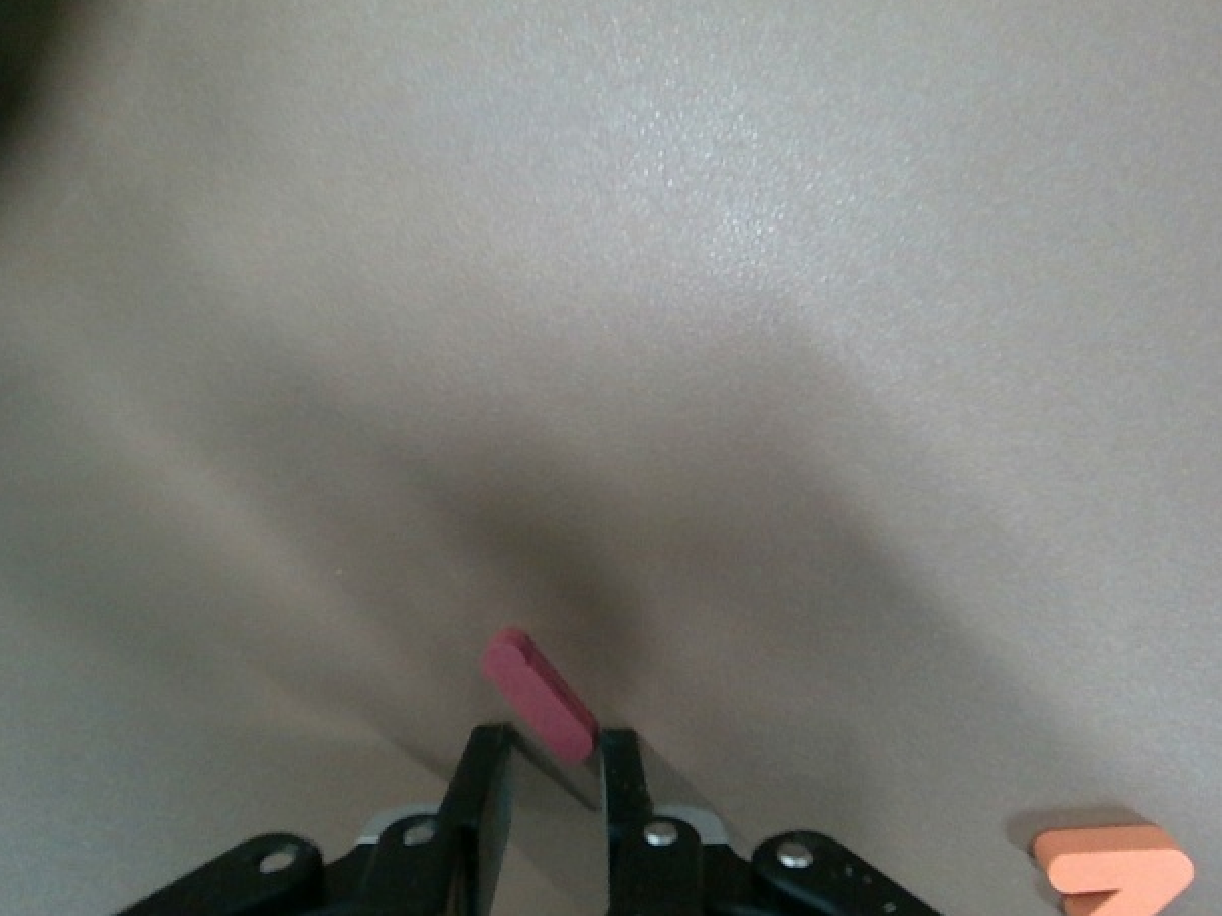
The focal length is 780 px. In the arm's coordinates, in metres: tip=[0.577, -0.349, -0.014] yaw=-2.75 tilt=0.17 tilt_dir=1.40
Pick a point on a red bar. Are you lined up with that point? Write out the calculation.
Red bar: at (536, 687)
Spot straight below the gripper: (557, 772)
Gap right in the image ≈ -0.001 m
Gap up in the image ≈ 0.025 m
Image right, in the arm's axes = (cos(yaw), sin(yaw)) = (cos(-2.75), sin(-2.75)) = (-0.924, -0.382)
Image up, in the arm's axes = (-sin(yaw), cos(yaw)) = (0.382, -0.924)
Move = gap right × image right + gap up × image up = -0.001 × (-0.924, -0.382) + 0.025 × (0.382, -0.924) = (0.010, -0.023) m
Target = tip + move = (0.577, -0.349) + (0.010, -0.023) = (0.587, -0.372) m
Length of the move = √(0.010² + (-0.023)²) = 0.025 m
Lined up (within 0.02 m)? 0.025 ≥ 0.02, so no
